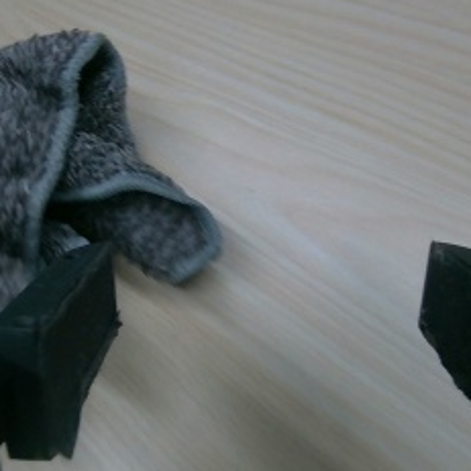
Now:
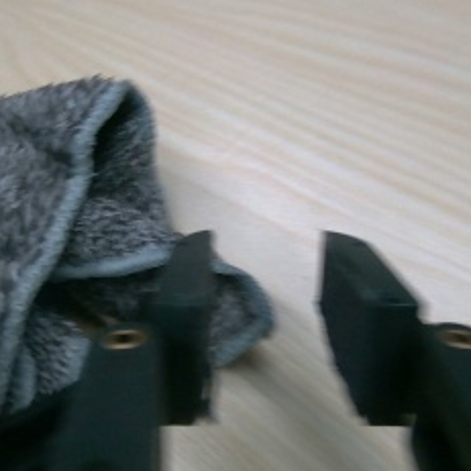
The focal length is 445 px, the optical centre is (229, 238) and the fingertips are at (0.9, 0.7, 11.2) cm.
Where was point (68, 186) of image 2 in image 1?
[59, 117]
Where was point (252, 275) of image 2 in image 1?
[205, 205]
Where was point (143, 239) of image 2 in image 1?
[117, 168]
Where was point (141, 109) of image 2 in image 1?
[113, 61]
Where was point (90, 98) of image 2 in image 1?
[72, 45]
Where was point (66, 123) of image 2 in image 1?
[53, 63]
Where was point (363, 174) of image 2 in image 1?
[304, 106]
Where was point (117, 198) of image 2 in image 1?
[95, 135]
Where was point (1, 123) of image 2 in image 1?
out of view
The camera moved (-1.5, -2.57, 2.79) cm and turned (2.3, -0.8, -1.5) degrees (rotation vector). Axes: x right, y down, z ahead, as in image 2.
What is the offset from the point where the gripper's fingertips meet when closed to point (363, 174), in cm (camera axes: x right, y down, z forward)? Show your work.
Match in image 1: (304, 106)
Lens distortion: small
Corrected for the turn = (304, 106) rotated by (-2.3, 0.8, 1.5) degrees = (313, 127)
Parallax in x = 313 − 363 = -50 px
Pixels from centre = 313 − 229 = 84 px
Depth = (focal length × move right − pixels from centre × move ahead) ÷ parallax = (445 × (-1.5) − 84 × 2.79) ÷ (-50) = (-667.5 − 234.36) ÷ (-50) = -901.86 ÷ (-50) = 18.0 cm
Right of the camera = (x − centre x) × depth ÷ focal length = (363 − 229) × 18.0 ÷ 445 = 5.4 cm
Down from the camera = (y − centre y) × depth ÷ focal length = (174 − 238) × 18.0 ÷ 445 = -2.6 cm
From the fingertips = (right, down, depth) − fingertips = (5.4, -2.6, 18.0) − (0.9, 0.7, 11.2) = (4.5, -3.3, 6.8) cm
Would the fingertips close on that exact spot? no
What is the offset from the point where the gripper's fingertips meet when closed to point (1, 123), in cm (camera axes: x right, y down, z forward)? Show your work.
Match in image 1: out of view, so can't triangulate
Depth ≈ 13.7 cm
Right of the camera = (x − centre x) × depth ÷ focal length = (1 − 229) × 13.7 ÷ 445 = -7.0 cm
Down from the camera = (y − centre y) × depth ÷ focal length = (123 − 238) × 13.7 ÷ 445 = -3.5 cm
From the fingertips = (right, down, depth) − fingertips = (-7.0, -3.5, 13.7) − (0.9, 0.7, 11.2) = (-7.9, -4.2, 2.5) cm
Would the fingertips close on that exact spot? no
